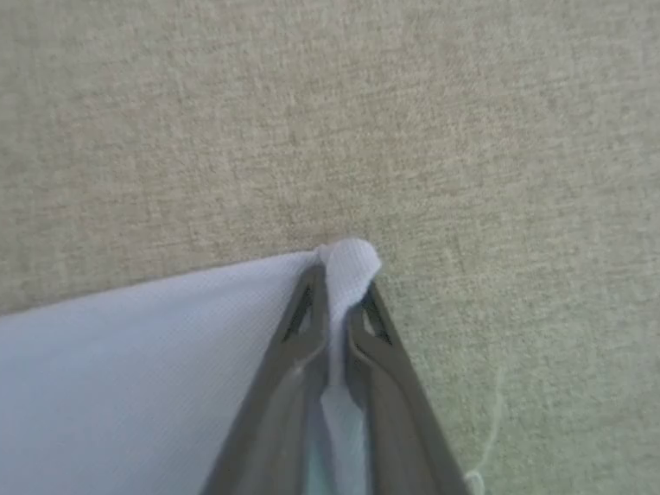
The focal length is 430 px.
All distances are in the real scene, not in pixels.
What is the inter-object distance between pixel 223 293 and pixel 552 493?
0.096 meters

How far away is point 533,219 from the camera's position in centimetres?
10.5

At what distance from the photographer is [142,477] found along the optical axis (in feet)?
0.316

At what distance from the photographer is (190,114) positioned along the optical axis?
0.101 m

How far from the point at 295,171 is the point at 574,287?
0.243 feet

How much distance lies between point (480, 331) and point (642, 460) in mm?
55

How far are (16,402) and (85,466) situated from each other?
22mm

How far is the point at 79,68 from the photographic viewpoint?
101 millimetres

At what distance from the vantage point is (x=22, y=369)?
0.096 metres

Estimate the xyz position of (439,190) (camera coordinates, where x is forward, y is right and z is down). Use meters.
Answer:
(0.103, 0.027, -0.014)

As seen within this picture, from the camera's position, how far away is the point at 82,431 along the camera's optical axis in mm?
98

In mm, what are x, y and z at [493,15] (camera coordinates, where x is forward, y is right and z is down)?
(104, 41, -57)

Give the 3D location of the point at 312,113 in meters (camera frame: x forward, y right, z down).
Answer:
(0.102, -0.004, -0.032)

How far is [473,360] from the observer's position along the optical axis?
0.105 m

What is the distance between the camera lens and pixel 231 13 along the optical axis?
0.102m

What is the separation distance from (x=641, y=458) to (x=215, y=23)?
0.153 m

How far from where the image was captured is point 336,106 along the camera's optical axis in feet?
0.335

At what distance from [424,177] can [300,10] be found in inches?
2.00
